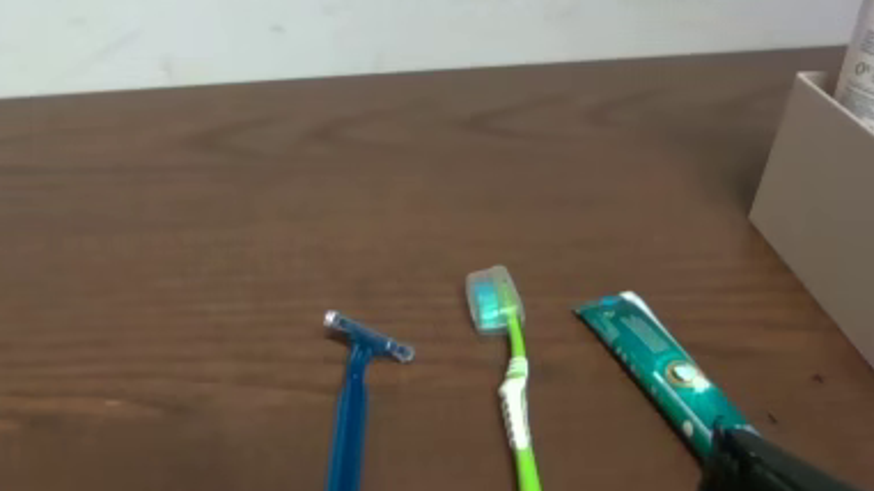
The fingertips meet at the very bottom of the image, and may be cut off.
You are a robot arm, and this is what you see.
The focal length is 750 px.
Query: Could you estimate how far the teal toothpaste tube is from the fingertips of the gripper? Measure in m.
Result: 0.253 meters.
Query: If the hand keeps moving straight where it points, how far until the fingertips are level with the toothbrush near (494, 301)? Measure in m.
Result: 0.233 meters.
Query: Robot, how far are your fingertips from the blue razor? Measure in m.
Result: 0.256 meters.
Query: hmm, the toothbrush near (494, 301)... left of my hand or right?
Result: Right.
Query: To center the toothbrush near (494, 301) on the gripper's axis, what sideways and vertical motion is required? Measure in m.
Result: 0.080 meters right / 0.125 meters down.
